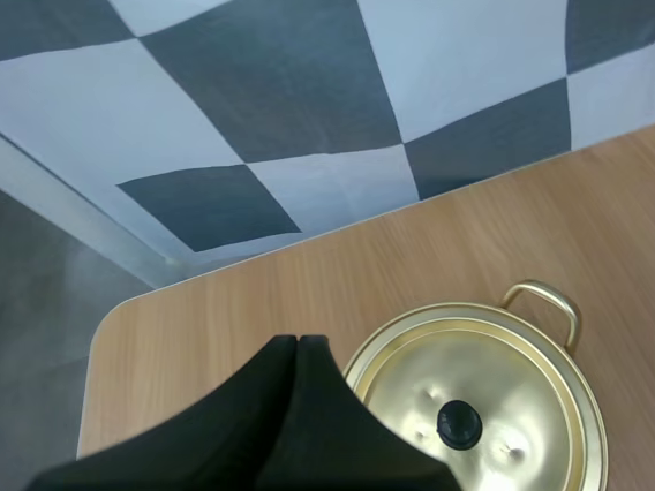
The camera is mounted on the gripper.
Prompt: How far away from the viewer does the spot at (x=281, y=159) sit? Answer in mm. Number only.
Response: 441

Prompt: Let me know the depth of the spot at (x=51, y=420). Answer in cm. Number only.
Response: 143.3

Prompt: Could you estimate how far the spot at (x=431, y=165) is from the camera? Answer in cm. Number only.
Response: 43.6

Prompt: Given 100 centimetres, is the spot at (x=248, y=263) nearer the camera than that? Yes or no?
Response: yes

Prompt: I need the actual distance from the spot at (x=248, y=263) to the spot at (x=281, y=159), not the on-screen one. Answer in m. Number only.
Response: 0.124

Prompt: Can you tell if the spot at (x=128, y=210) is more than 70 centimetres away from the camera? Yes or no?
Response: no

